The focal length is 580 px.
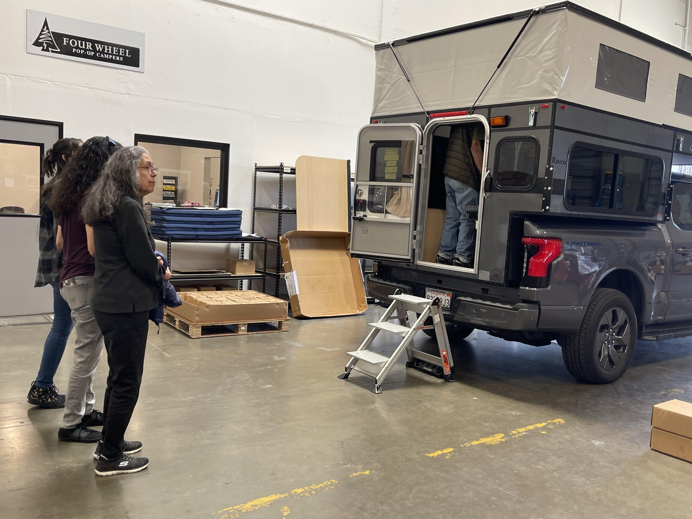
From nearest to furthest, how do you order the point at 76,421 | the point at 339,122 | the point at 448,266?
the point at 76,421
the point at 448,266
the point at 339,122

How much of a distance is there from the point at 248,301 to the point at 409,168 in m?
2.58

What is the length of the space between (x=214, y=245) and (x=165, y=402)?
4357mm

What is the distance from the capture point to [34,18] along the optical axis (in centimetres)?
680

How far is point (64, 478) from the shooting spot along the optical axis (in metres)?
3.15

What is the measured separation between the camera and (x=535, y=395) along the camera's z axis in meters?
5.11

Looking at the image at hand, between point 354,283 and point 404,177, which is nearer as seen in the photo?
point 404,177

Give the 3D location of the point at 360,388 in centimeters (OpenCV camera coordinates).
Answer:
(13, 111, 499)

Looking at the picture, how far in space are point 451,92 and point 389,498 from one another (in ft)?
12.3

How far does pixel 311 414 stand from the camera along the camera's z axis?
429 centimetres

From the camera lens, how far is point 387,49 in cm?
614

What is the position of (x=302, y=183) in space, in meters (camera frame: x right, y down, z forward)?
(-0.61, -1.08, 8.18)

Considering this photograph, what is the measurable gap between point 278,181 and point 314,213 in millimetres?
1231

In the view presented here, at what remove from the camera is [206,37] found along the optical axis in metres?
8.05

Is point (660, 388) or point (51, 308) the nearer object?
point (660, 388)

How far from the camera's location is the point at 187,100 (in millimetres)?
8008

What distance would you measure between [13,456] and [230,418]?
1.35m

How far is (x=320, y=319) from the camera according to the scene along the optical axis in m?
7.93

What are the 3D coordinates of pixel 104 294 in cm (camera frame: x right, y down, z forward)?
(-124, 18, 298)

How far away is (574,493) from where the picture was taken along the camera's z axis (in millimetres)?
3299

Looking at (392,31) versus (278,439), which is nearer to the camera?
(278,439)

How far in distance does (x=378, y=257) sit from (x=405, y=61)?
2.02 metres

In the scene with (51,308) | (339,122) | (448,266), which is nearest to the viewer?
(448,266)
